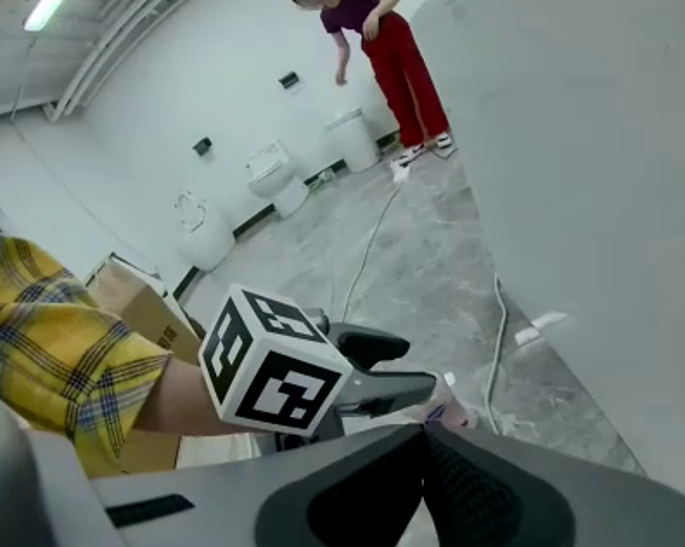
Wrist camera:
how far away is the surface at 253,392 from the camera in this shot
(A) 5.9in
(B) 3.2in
(A) 5.9in
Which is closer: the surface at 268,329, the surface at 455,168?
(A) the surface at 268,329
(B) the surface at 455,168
(A) the surface at 268,329
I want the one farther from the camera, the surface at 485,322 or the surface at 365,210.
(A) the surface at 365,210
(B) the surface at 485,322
(A) the surface at 365,210
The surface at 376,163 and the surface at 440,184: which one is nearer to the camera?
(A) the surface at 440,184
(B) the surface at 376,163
(A) the surface at 440,184
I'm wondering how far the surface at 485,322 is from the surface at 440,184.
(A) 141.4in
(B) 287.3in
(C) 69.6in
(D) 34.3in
(D) 34.3in
